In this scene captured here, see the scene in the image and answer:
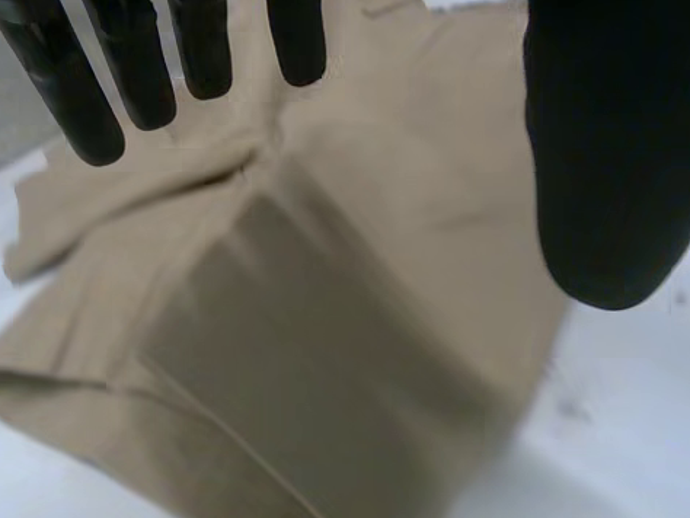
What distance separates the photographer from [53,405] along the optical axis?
0.250 m

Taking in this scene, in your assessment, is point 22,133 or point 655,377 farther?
point 22,133

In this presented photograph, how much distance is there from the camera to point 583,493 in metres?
0.161

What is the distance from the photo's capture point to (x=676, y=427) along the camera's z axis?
0.554 feet

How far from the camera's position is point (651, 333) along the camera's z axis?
195 mm

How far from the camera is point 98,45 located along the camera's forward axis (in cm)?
66.5

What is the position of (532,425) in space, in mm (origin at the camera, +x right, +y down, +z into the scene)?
(57, 51, 180)

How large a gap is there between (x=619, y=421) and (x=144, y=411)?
6.79 inches

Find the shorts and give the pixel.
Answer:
[313, 373]

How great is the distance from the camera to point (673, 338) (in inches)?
7.53

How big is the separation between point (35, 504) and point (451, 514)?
156mm

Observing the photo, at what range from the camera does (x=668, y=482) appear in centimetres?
15.8

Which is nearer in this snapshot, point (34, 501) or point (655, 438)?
point (655, 438)

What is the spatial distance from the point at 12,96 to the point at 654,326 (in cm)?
68.9

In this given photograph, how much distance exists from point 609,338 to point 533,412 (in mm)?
38

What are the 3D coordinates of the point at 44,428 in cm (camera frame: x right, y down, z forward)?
(-13.1, 7.4, 24.0)

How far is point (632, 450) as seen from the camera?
16.7 centimetres
